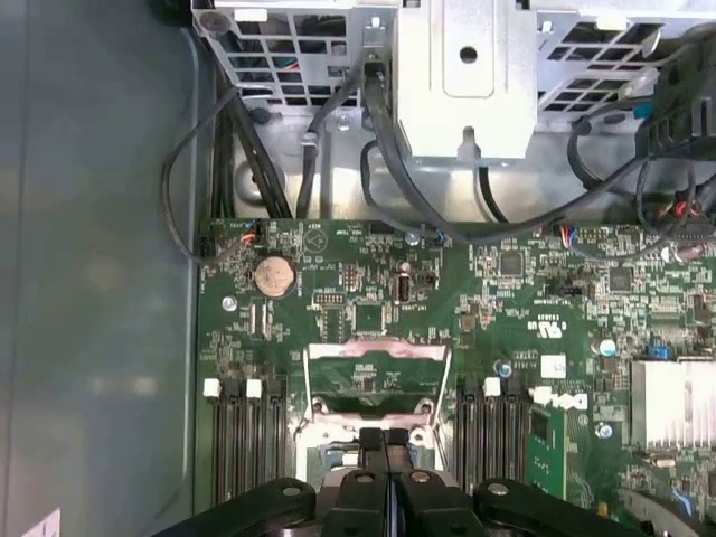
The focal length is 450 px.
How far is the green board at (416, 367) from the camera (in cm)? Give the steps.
True size: about 22.5 cm
Edges: (198, 363), (632, 372)
Size in pixels = sqrt((632 - 198)^2 + (372 - 363)^2) = 434 px
Distance from the camera = focal length * true size / size in pixels = 450 * 22.5 / 434 = 23.3 cm
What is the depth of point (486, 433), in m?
0.23
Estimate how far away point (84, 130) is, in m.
0.13
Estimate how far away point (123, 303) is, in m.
0.16
